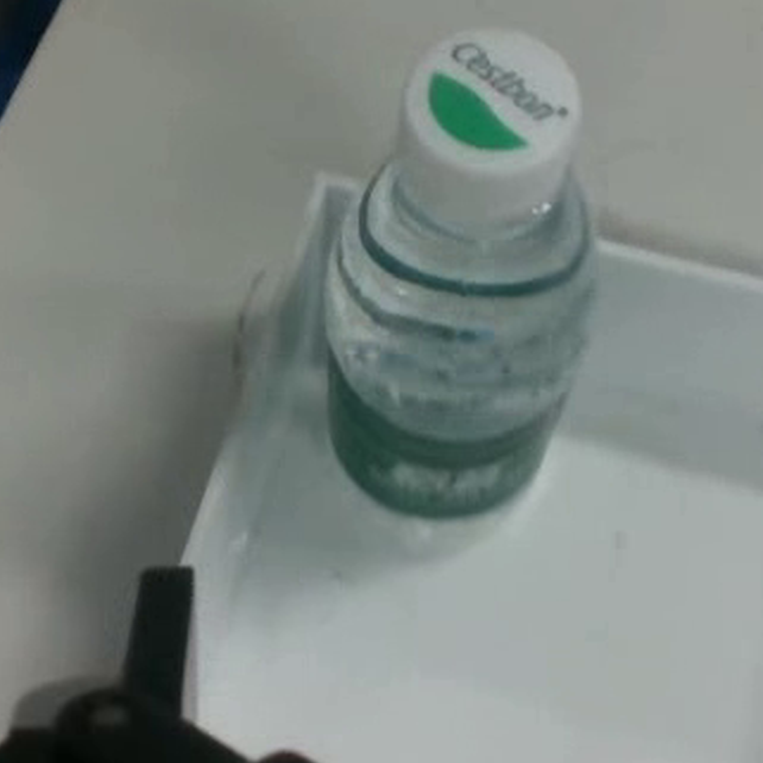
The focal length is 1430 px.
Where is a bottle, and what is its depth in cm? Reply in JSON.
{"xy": [459, 284], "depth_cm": 29.8}
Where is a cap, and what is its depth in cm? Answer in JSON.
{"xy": [490, 98], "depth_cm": 26.9}
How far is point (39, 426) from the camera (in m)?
0.439
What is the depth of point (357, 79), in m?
0.486
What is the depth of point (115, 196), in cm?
47.2
